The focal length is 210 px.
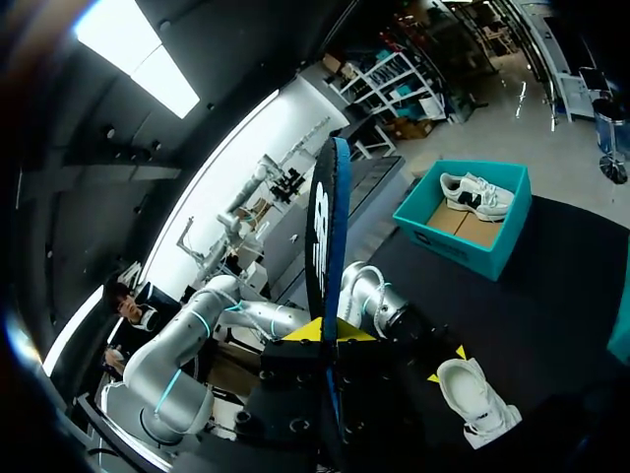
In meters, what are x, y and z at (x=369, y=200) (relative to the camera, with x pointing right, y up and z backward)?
(0.240, 0.259, -1.250)

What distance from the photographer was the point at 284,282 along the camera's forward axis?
1.310 metres

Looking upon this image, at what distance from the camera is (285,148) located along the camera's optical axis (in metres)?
4.062

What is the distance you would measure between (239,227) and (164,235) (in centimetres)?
404.4

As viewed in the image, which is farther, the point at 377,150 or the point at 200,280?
the point at 377,150

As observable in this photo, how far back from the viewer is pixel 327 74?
3.706 m

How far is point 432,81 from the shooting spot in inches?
83.14

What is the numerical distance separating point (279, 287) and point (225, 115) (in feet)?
13.688

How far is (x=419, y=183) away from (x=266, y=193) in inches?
157.95

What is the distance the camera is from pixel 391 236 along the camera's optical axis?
0.825 meters

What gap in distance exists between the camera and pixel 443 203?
2.291 ft

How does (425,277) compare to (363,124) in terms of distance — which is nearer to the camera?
(425,277)

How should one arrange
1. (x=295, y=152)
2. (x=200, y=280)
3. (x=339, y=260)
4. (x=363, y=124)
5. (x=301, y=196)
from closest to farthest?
(x=339, y=260)
(x=200, y=280)
(x=301, y=196)
(x=363, y=124)
(x=295, y=152)

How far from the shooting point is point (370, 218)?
1279 mm

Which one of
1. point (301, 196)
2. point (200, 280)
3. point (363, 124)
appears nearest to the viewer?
point (200, 280)

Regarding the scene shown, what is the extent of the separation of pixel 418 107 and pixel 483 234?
3.531m

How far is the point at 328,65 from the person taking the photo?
332.6 centimetres

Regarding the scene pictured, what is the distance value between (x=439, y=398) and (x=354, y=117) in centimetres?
472.2

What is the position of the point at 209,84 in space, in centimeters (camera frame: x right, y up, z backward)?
(-220.8, 286.6, -242.6)

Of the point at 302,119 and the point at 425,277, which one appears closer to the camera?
the point at 425,277

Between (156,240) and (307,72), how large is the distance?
210.13 inches

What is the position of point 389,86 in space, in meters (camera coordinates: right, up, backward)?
(1.083, 2.891, -2.922)

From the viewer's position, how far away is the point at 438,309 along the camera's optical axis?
0.484 metres
